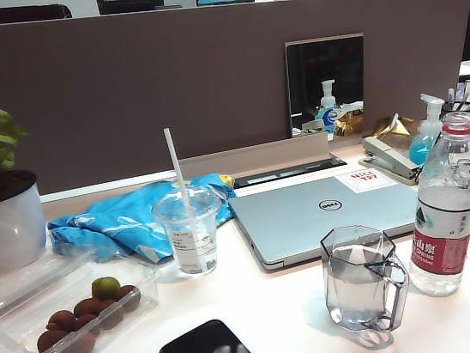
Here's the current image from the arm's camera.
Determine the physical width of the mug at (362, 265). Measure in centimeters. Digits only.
9.1

